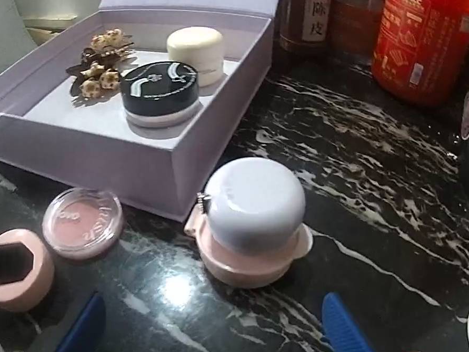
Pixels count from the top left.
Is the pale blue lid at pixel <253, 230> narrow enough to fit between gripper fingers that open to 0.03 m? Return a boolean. False
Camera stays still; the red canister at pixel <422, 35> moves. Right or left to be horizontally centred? left
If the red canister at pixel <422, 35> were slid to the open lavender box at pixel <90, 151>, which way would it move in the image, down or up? down
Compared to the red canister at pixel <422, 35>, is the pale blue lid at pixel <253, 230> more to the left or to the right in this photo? left
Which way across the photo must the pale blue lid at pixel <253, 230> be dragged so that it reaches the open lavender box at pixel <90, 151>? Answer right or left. left
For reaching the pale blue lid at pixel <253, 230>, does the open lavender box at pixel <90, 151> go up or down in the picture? down
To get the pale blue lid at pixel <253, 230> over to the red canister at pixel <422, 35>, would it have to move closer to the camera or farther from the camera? farther
